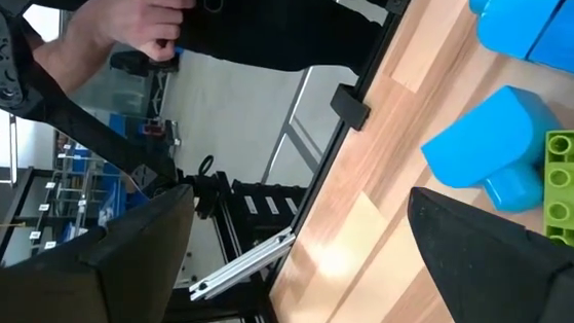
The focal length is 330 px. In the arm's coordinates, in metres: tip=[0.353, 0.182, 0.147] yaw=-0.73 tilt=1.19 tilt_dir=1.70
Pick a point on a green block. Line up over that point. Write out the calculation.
Green block: pixel (571, 214)
Spot straight below the gripper: (551, 217)
Offset right in the picture ≈ 0.017 m
Offset up in the picture ≈ -0.001 m
Picture right, in the arm's axes = (cos(yaw), sin(yaw)) = (cos(-0.73), sin(-0.73)) = (0.745, -0.667)
Picture up, in the arm's axes = (-sin(yaw), cos(yaw)) = (0.667, 0.745)
Move = offset right × picture right + offset up × picture up = 0.017 × (0.745, -0.667) + (-0.001) × (0.667, 0.745) = (0.012, -0.012) m
New position = tip + move = (0.353, 0.182) + (0.012, -0.012) = (0.365, 0.170) m
Length of the move = √(0.012² + (-0.012)²) = 0.017 m
Lined up to begin with (within 0.02 m)? 0.017 < 0.02, so yes
